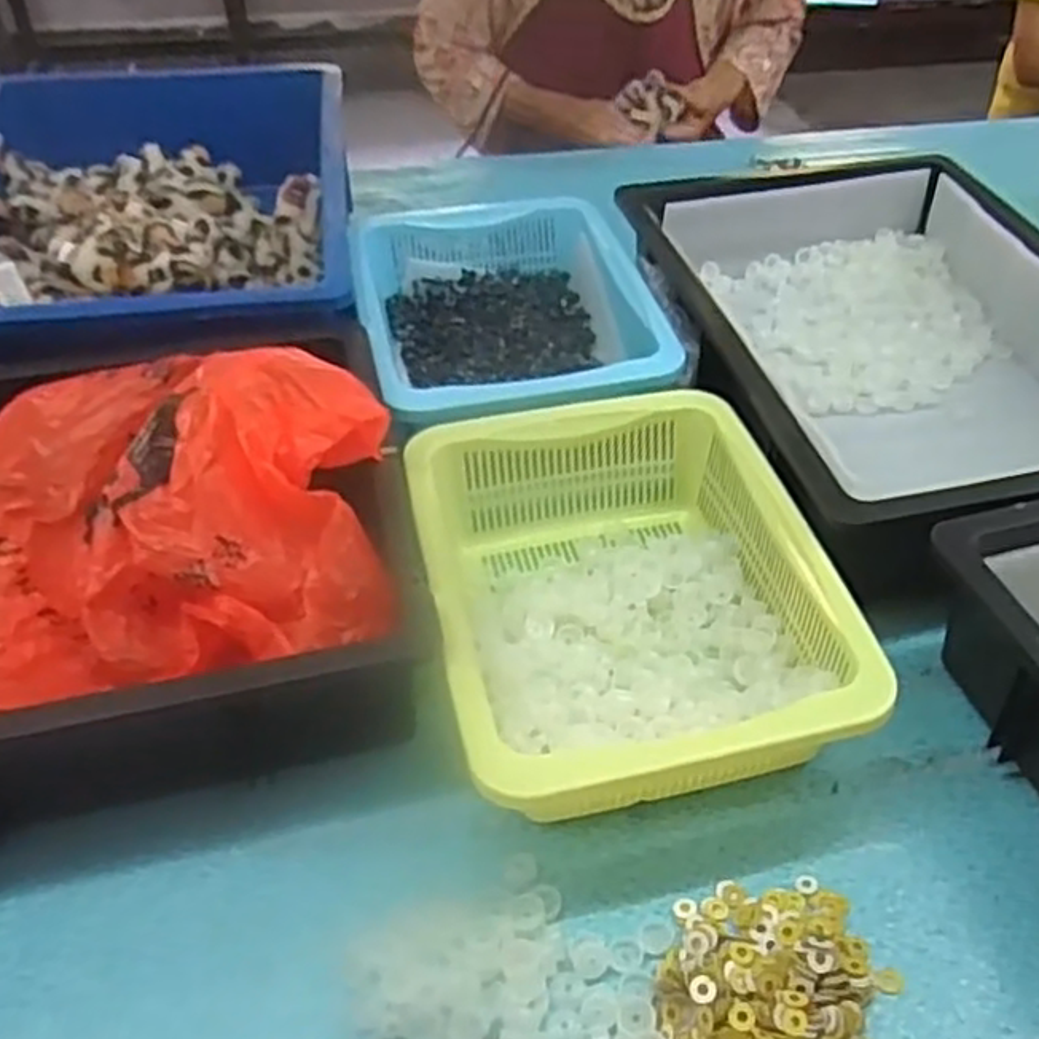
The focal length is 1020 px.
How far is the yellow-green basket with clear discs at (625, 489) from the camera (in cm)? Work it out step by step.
Edges: (457, 729), (879, 641)
Real size ≈ 24.4 cm
Size in pixels = √((879 − 457)² + (729 − 641)²) = 431 px
Depth = focal length × real size ÷ size in pixels = 1020 × 24.4 ÷ 431 = 57.7 cm
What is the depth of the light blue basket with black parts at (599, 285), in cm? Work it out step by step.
Edges: (361, 328), (645, 281)
Real size ≈ 22.1 cm
Size in pixels = √((645 − 361)² + (328 − 281)²) = 288 px
Depth = focal length × real size ÷ size in pixels = 1020 × 22.1 ÷ 288 = 78.3 cm
